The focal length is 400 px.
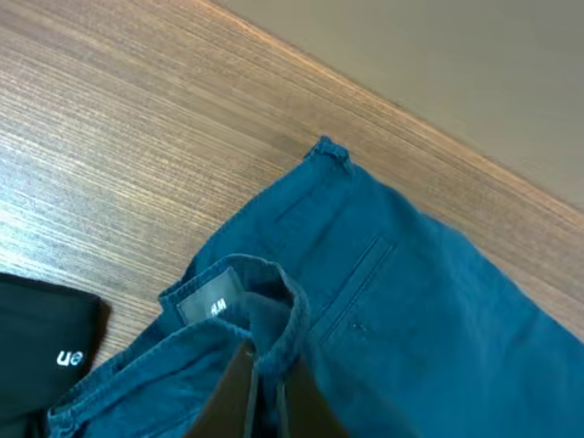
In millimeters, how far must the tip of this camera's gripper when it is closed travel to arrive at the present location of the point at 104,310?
176

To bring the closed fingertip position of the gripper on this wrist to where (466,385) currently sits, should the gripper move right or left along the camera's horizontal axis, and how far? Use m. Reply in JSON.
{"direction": "right", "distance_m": 0.126}

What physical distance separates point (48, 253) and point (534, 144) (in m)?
0.393

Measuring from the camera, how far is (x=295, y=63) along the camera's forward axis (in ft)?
1.140

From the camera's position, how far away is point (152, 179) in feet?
0.884

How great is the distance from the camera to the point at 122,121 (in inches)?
10.87

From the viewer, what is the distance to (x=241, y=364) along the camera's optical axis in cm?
7.8

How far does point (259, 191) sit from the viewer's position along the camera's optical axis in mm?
294

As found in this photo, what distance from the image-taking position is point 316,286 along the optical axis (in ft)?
0.884

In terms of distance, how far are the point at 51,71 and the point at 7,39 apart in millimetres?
38

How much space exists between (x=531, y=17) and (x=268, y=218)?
0.219 meters

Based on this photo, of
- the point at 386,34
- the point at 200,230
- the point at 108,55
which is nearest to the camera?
the point at 200,230

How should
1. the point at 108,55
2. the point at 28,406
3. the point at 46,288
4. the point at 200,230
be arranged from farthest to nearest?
the point at 108,55 → the point at 200,230 → the point at 46,288 → the point at 28,406

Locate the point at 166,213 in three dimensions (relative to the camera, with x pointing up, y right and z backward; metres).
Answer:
(0.004, -0.086, -0.265)

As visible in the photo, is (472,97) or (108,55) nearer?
(108,55)

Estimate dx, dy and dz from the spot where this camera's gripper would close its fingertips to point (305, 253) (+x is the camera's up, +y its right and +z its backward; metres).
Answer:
(0.010, 0.015, -0.179)

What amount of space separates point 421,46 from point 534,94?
0.096 metres

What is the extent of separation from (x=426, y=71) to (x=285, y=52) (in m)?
0.120

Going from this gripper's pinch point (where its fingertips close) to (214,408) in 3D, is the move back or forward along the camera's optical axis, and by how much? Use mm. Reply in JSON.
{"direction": "back", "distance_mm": 33}

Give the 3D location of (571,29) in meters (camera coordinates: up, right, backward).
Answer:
(0.124, 0.182, -0.265)

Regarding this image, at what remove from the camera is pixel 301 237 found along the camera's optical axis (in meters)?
0.275

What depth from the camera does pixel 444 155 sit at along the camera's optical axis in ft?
1.217

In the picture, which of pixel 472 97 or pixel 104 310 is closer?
pixel 104 310

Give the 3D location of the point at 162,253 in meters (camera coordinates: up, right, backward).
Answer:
(-0.023, -0.085, -0.255)

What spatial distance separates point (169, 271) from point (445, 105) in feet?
0.893

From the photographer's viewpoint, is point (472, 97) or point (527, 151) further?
point (527, 151)

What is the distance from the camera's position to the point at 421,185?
0.350 m
